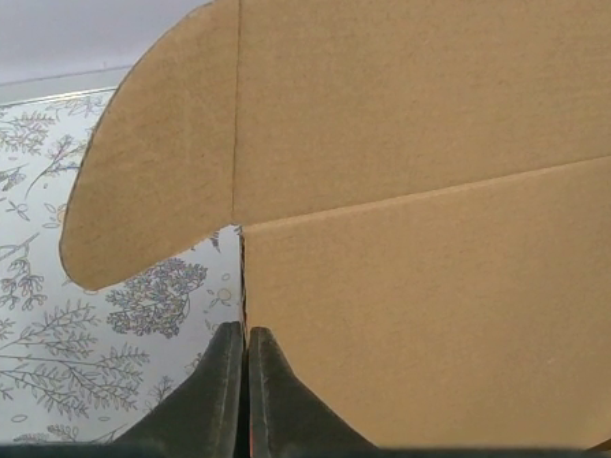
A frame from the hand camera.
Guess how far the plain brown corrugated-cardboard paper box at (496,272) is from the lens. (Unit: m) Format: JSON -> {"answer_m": 0.221}
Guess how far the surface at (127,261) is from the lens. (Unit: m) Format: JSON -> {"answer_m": 0.141}
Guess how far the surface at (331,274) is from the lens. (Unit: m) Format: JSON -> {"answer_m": 0.179}
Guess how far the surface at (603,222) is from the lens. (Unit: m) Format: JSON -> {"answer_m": 0.239}
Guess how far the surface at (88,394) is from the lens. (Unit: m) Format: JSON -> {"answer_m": 0.335}
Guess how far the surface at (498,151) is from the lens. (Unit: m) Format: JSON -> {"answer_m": 0.192}
